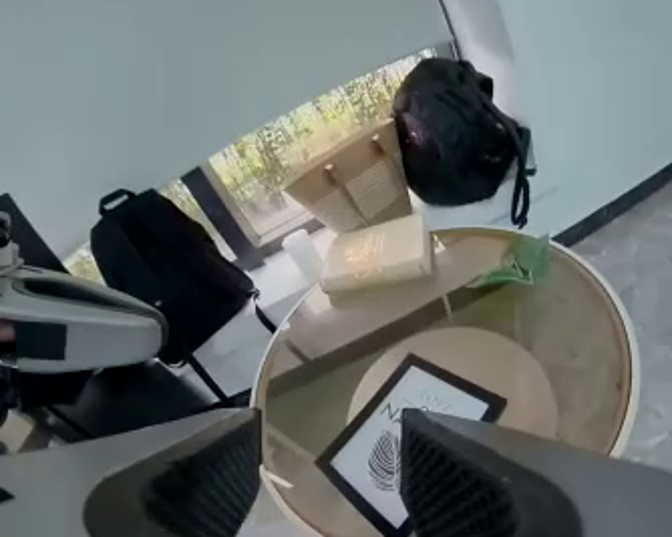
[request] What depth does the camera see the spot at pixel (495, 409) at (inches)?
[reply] 12.8 in
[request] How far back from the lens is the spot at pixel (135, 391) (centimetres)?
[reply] 85.1 cm
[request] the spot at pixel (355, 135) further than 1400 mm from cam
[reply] nope
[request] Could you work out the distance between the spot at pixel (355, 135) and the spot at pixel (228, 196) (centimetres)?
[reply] 48.6 cm
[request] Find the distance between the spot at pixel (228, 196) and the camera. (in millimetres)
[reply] 1007 mm
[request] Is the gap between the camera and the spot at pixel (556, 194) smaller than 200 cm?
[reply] yep
